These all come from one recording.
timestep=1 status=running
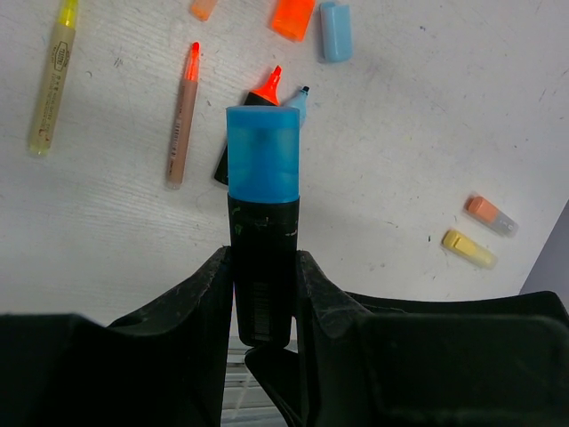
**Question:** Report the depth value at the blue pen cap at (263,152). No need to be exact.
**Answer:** Around 12 cm

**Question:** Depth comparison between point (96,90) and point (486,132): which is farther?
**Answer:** Point (486,132)

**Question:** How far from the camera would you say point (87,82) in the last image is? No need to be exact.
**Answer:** Around 23 cm

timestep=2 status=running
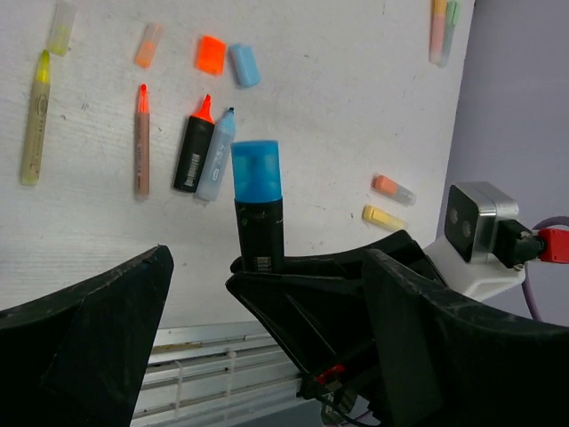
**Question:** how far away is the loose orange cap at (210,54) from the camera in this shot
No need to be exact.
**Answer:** Around 35 cm

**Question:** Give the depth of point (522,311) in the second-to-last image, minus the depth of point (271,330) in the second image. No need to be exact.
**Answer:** -7 cm

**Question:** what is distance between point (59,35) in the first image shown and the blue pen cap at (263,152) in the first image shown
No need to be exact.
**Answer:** Around 18 cm

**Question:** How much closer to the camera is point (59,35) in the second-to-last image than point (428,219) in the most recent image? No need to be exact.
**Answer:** 47 cm

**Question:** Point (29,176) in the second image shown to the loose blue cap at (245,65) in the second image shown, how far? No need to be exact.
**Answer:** Around 23 cm

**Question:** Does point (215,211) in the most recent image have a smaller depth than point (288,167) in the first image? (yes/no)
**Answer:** No

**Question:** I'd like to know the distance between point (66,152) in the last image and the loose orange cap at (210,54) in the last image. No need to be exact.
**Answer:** Around 17 cm

